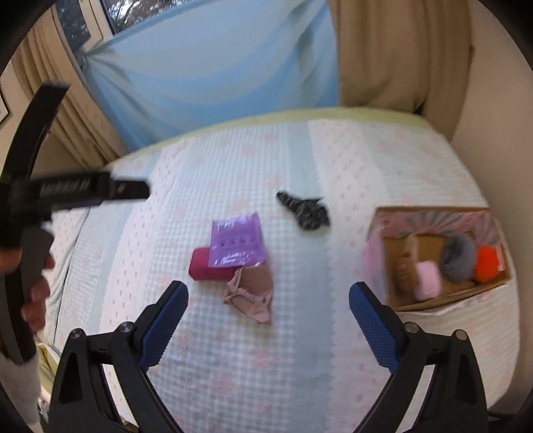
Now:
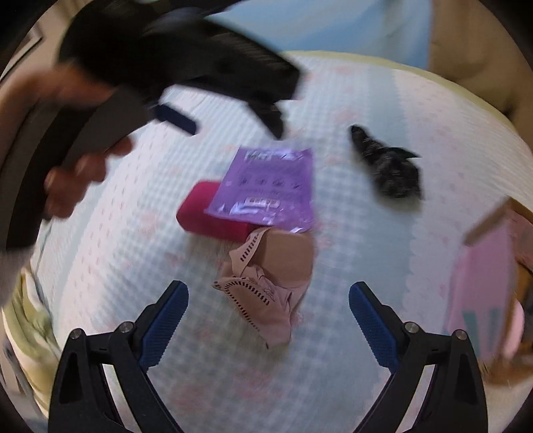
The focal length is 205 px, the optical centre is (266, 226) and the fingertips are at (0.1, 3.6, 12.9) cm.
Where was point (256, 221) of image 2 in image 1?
[236, 265]
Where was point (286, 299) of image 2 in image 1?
[263, 301]
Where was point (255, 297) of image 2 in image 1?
[246, 301]
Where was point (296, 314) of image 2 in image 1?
[271, 308]
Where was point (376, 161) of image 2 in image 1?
[296, 210]
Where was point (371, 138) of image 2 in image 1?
[291, 197]
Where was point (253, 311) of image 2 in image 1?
[246, 309]
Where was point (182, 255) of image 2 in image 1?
[196, 295]
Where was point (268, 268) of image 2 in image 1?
[249, 288]
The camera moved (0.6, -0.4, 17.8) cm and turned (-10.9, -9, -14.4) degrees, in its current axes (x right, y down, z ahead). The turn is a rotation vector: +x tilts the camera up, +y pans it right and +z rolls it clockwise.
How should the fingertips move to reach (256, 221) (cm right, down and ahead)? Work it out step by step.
Same point in image 1: (236, 265)
Lens distortion: small
With the camera's turn undone = (236, 265) rotated by (10.9, 9, 14.4) degrees = (265, 221)
Parallax in x = 265 - 256 = 9 px, too small to triangulate
Depth ~ 19.5 cm
Right of the camera = (x - centre x) * depth / focal length = (256 - 266) * 19.5 / 205 = -1.0 cm
Down from the camera = (y - centre y) * depth / focal length = (221 - 226) * 19.5 / 205 = -0.5 cm
Offset = (right, down, depth) - fingertips = (-1.0, -0.5, 19.5) - (0.1, 3.6, 12.9) = (-1.1, -4.1, 6.6) cm
Between the fingers? no
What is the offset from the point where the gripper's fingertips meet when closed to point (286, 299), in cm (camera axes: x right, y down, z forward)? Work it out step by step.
Same point in image 1: (263, 301)
Lens distortion: small
With the camera's turn undone = (263, 301) rotated by (10.9, 9, 14.4) degrees = (281, 261)
Parallax in y = 261 - 299 = -38 px
Pixels from centre = 261 - 226 = 35 px
Depth = (focal length * move down - pixels from centre * move ahead) / parallax = (205 * (-0.4) - 35 * 17.8) / (-38) = (-82 - 623) / (-38) = -705 / (-38) = 18.6 cm
Right of the camera ~ 1.9 cm
Down from the camera ~ 7.0 cm
Offset = (right, down, depth) - fingertips = (1.9, 7.0, 18.6) - (0.1, 3.6, 12.9) = (1.8, 3.4, 5.7) cm
Between the fingers? no
